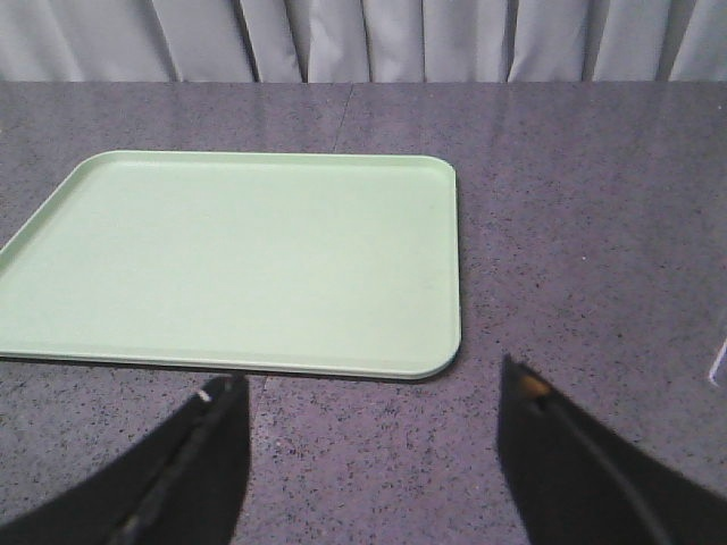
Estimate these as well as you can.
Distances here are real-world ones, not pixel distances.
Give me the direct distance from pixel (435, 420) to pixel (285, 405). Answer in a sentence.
The real-world distance between pixel (435, 420) and pixel (285, 405) is approximately 3.7 inches.
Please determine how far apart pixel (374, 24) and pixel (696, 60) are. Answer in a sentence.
Pixel (696, 60) lies at a distance from pixel (374, 24) of about 15.2 inches.
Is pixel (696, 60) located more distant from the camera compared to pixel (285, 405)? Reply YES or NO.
YES
